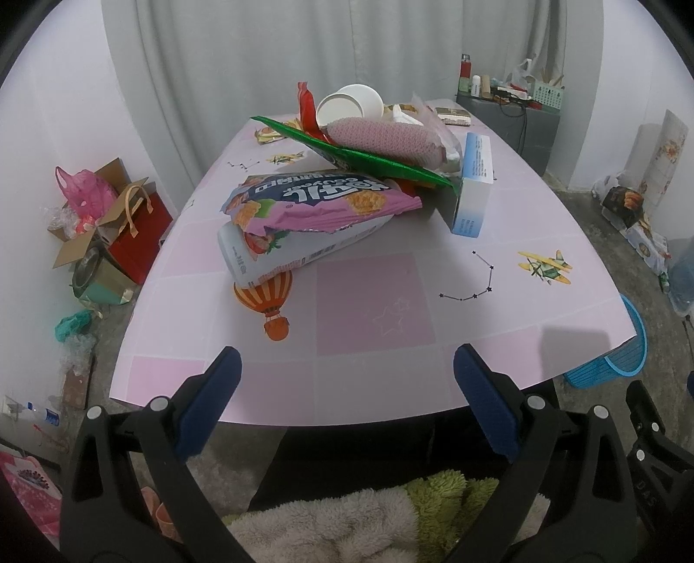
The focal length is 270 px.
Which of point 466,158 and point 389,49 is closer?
point 466,158

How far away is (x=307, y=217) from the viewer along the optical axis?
0.507 ft

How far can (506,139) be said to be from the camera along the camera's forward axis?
0.914m

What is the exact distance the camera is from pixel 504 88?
0.840 meters

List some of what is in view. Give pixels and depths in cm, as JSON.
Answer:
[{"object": "table", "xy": [373, 312], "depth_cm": 21.0}]

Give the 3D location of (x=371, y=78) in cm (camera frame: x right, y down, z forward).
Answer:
(9.0, -78.4, 84.9)

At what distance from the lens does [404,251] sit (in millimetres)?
246

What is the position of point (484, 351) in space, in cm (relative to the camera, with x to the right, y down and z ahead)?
(10.2, 5.8, 17.7)

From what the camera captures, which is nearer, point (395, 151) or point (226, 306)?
point (395, 151)

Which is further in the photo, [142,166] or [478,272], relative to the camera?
[142,166]

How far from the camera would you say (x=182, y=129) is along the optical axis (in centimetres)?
92.1

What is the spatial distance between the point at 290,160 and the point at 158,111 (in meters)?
0.995

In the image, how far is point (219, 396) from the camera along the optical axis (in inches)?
3.28

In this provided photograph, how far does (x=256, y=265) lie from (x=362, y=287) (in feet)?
0.293

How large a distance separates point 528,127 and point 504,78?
331 mm

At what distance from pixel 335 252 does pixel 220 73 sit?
1.037m

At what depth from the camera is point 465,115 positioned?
1.414 ft

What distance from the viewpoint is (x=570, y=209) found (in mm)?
935
